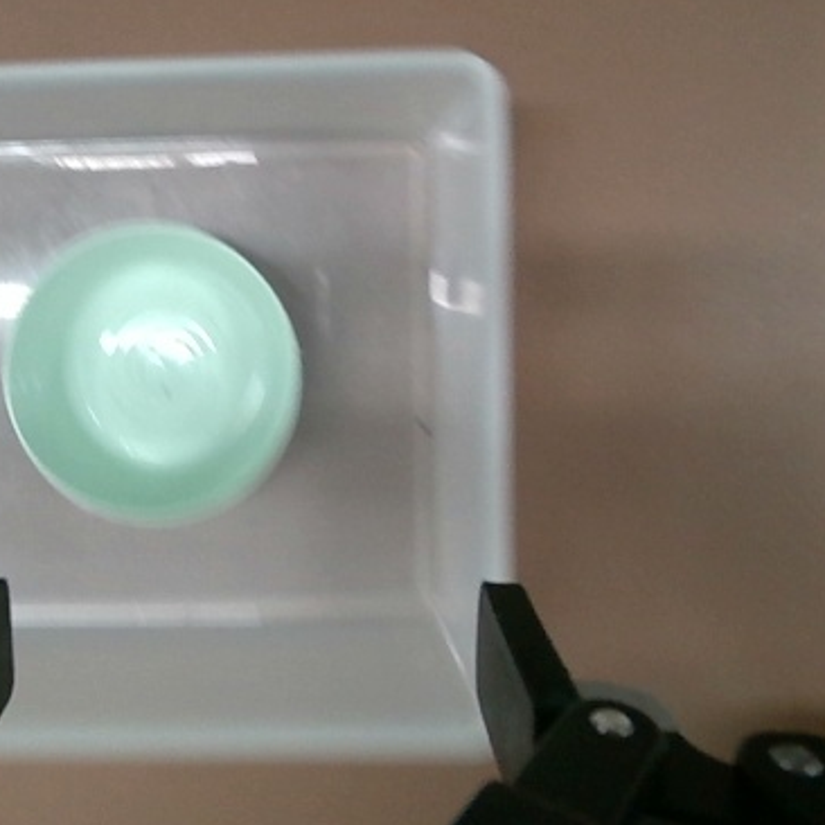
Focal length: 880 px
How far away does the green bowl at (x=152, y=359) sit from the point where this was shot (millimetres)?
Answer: 397 mm
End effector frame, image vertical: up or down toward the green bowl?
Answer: up
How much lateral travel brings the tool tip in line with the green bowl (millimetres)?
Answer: 56 mm left
